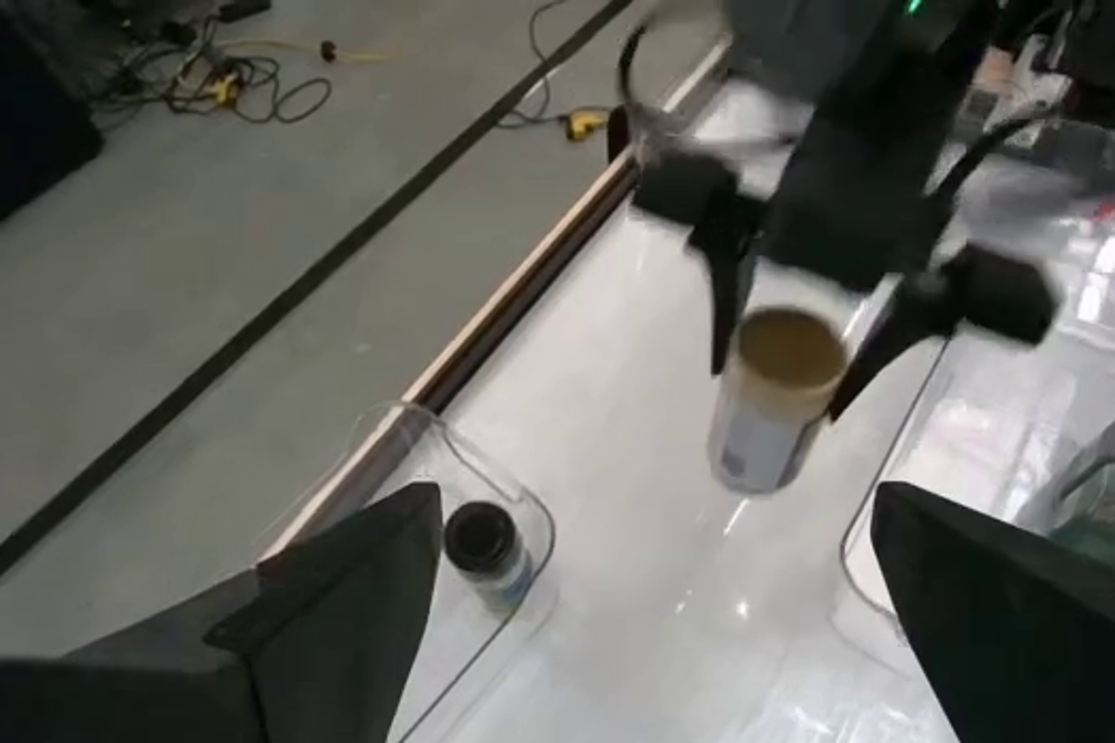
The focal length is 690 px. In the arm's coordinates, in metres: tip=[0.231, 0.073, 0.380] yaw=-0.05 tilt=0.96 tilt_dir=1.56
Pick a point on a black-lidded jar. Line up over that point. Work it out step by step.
Black-lidded jar: at (486, 546)
Spot straight below the gripper: below the picture
Gap right in the picture: about -0.094 m
Gap up in the picture: about 0.110 m
Picture right, in the arm's axes = (cos(yaw), sin(yaw)) = (cos(-0.05), sin(-0.05)) = (0.999, -0.050)
Picture up, in the arm's axes = (-sin(yaw), cos(yaw)) = (0.050, 0.999)
Move = gap right * picture right + gap up * picture up = -0.094 * (0.999, -0.050) + 0.110 * (0.050, 0.999) = (-0.088, 0.115) m
Goal = tip + move = (0.231, 0.073) + (-0.088, 0.115) = (0.143, 0.188) m
Distance to move = sqrt((-0.088)^2 + 0.115^2) = 0.145 m
Lined up already (within 0.02 m)? 0.145 >= 0.02, so no
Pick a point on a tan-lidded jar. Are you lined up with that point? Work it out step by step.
Tan-lidded jar: at (788, 352)
Spot straight below the gripper: below the picture
Gap right in the picture: about 0.071 m
Gap up in the picture: about 0.158 m
Picture right, in the arm's axes = (cos(yaw), sin(yaw)) = (cos(-0.05), sin(-0.05)) = (0.999, -0.050)
Picture up, in the arm's axes = (-sin(yaw), cos(yaw)) = (0.050, 0.999)
Move = gap right * picture right + gap up * picture up = 0.071 * (0.999, -0.050) + 0.158 * (0.050, 0.999) = (0.079, 0.154) m
Goal = tip + move = (0.231, 0.073) + (0.079, 0.154) = (0.310, 0.227) m
Distance to move = sqrt(0.079^2 + 0.154^2) = 0.173 m
Lined up (within 0.02 m)? 0.173 >= 0.02, so no
